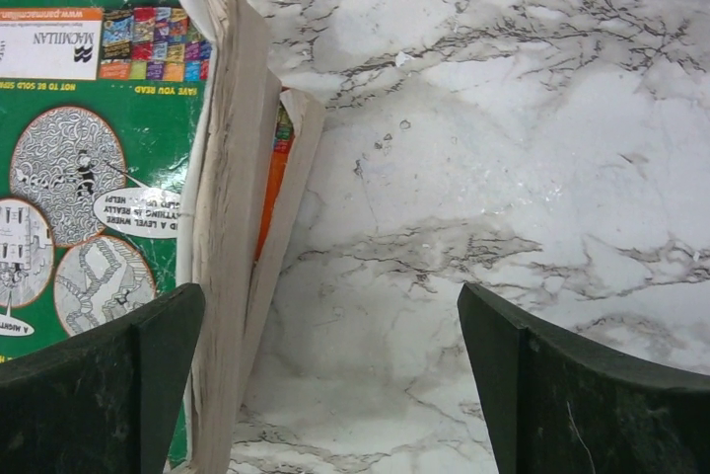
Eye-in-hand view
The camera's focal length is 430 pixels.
* **the green book left or right of hand:** left
* **fingertip approach distance the green book:** 0.075 meters
